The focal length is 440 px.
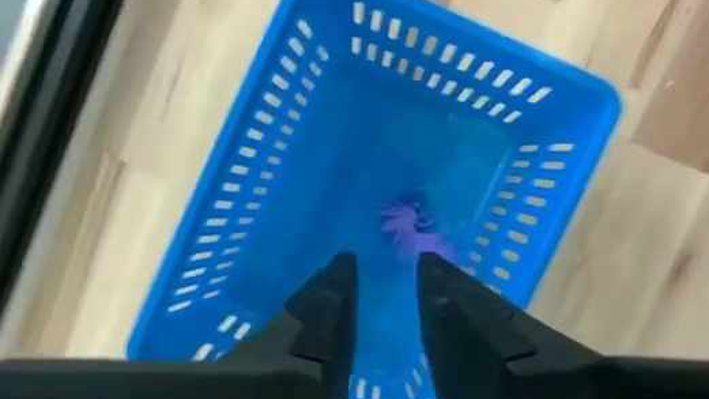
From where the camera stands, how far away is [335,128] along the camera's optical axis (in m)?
0.198

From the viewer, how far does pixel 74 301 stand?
8.25 inches

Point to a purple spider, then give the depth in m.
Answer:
(410,228), 0.198 m

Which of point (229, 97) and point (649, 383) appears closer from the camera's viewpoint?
point (649, 383)

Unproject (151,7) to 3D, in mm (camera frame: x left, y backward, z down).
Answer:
(95, -203, -90)

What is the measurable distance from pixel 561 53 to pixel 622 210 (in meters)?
0.074

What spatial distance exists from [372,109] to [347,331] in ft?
0.458

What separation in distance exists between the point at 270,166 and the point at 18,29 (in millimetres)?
135

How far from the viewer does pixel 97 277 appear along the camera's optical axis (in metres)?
0.209

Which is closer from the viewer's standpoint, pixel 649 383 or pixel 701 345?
pixel 649 383

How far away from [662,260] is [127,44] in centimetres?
26.1

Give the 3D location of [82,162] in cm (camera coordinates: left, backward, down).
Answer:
(13.0, -20.7, -1.8)

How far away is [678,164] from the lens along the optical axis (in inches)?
7.53

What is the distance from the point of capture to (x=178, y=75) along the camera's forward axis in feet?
0.668

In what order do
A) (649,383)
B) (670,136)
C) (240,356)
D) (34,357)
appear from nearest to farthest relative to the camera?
(649,383), (240,356), (670,136), (34,357)

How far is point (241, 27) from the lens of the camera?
0.660ft

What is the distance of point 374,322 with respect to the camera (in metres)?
0.200

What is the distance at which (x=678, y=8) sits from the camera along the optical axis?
0.622ft
